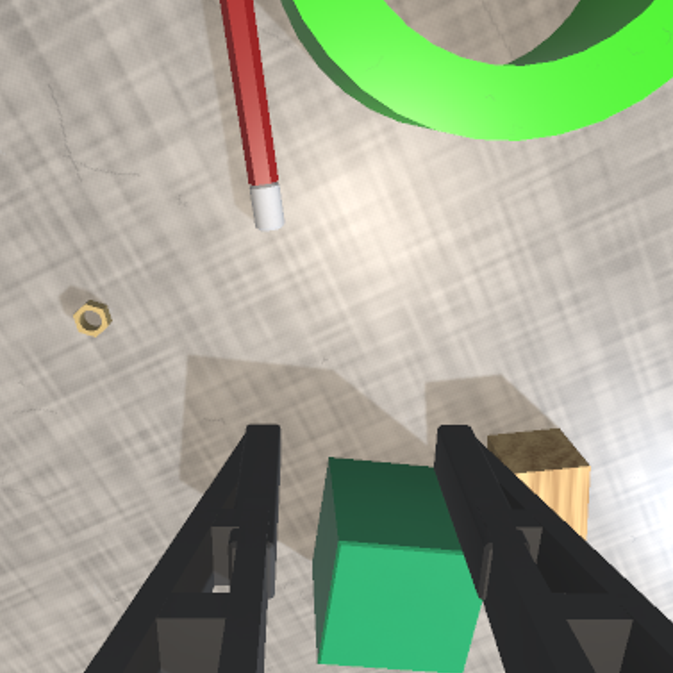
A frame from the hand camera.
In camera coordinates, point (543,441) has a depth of 0.22 m.
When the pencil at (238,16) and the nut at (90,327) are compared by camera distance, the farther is the nut.
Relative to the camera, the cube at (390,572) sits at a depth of 0.18 m.
